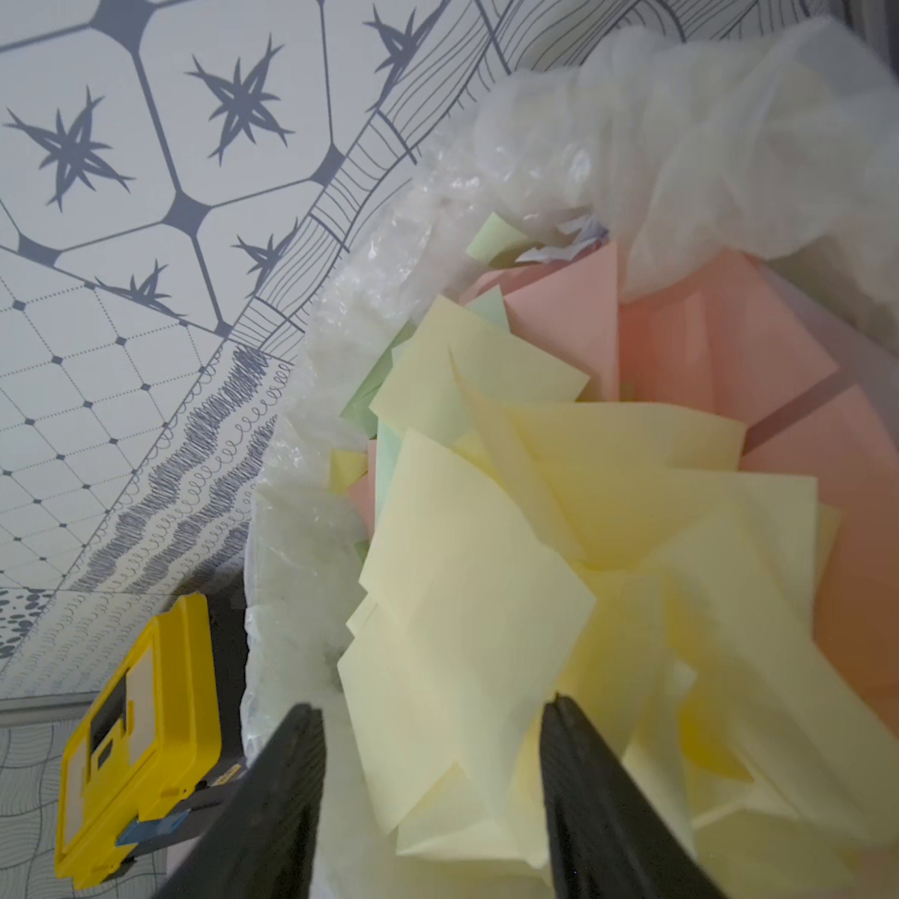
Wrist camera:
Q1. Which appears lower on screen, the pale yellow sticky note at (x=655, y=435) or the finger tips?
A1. the finger tips

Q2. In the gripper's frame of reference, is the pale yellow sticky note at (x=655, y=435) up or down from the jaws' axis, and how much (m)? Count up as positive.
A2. 0.037

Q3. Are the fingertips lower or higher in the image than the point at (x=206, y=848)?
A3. higher

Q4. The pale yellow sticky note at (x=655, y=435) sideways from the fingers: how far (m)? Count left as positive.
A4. -0.051

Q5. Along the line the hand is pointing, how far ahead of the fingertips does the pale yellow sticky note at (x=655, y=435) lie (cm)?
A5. 4.1

